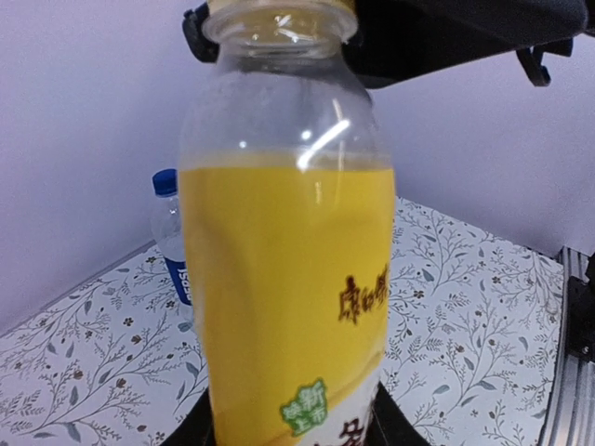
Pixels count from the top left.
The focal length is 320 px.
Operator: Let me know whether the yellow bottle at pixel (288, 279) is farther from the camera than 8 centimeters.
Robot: Nope
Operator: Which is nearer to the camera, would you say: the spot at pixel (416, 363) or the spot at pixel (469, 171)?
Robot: spot at pixel (416, 363)
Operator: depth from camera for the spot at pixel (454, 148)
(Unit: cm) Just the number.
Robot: 63.4
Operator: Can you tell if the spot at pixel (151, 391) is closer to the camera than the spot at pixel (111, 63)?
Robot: Yep
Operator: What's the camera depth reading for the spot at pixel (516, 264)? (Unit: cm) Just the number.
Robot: 51.0
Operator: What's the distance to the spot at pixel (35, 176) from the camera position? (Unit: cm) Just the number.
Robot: 38.4
